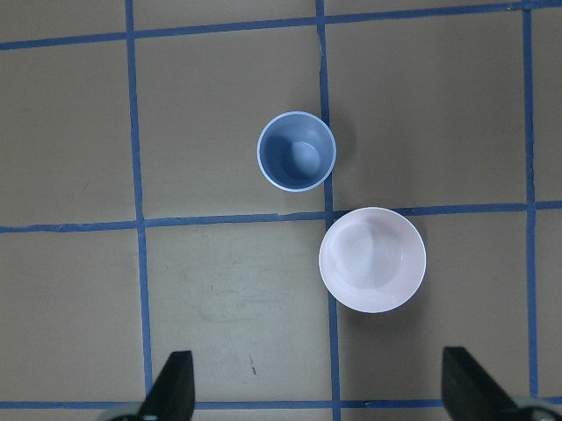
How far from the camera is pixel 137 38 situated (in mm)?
512

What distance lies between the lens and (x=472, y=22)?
0.480 metres

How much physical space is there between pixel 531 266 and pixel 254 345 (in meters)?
0.351

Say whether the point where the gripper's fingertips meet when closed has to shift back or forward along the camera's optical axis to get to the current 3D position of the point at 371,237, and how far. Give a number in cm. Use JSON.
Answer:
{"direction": "forward", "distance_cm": 33.5}

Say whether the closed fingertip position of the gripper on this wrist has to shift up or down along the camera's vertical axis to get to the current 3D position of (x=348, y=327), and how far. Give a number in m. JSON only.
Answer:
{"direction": "down", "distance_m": 0.086}

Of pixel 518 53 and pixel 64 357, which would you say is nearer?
pixel 518 53

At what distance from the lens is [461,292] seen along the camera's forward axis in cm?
49.3

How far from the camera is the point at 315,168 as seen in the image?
0.499 metres

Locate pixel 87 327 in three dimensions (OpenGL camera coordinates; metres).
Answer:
(-0.256, -0.151, -0.531)

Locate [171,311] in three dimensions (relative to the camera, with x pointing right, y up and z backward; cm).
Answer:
(-14.3, -12.8, -52.2)

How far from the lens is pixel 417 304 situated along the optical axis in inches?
19.60

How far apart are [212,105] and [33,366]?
417 mm

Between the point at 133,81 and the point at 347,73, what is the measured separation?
0.267m

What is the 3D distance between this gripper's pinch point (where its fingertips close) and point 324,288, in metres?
0.350

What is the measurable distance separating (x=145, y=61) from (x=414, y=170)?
0.361 metres

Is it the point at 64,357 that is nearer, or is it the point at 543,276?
the point at 543,276

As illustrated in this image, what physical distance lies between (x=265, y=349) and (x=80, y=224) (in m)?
0.288

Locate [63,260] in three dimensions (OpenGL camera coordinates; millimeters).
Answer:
(-286, -63, -530)

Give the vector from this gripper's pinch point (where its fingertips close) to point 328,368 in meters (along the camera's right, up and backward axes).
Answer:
(0.044, -0.139, -0.349)

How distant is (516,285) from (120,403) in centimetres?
52.1

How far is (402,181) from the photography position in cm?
49.4

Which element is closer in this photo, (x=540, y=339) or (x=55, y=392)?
(x=540, y=339)

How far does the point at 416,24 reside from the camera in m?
0.485

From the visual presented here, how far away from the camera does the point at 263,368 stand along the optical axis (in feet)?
1.691

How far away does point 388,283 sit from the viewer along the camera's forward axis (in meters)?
0.488
